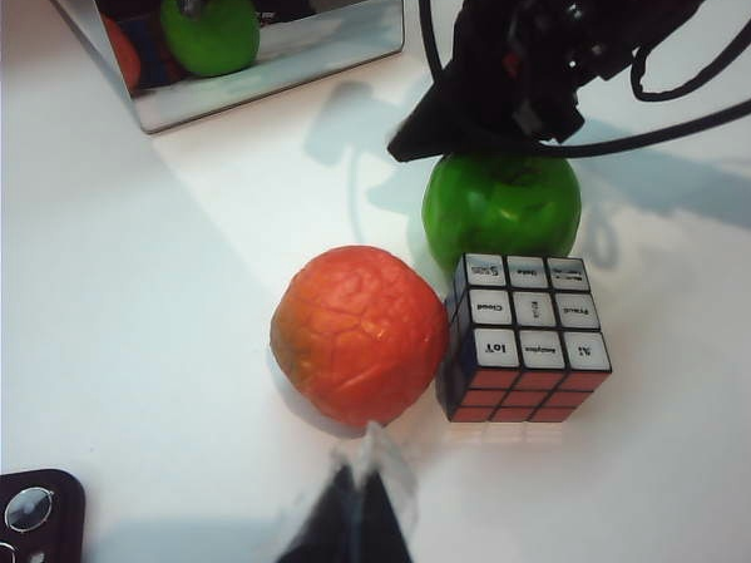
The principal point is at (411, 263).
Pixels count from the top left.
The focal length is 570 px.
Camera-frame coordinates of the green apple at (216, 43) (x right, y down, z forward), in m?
(-0.115, -0.129, 0.335)
